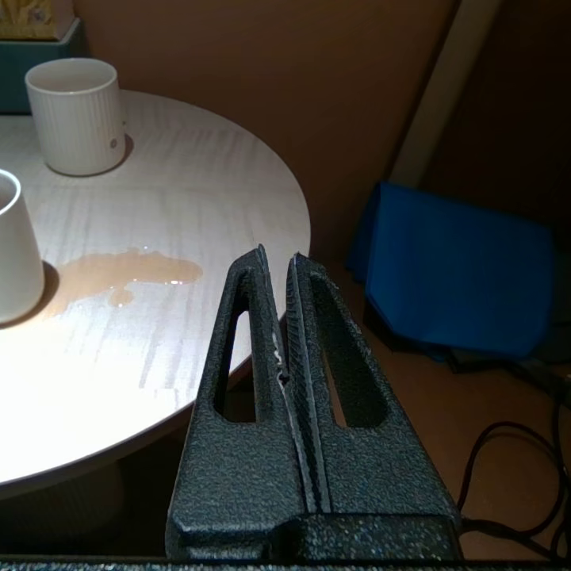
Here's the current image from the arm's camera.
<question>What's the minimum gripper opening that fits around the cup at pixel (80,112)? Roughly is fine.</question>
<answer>9 centimeters.</answer>
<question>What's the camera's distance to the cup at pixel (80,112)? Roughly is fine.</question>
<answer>50 centimeters.</answer>
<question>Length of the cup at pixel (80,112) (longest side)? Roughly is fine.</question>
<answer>13 centimeters.</answer>
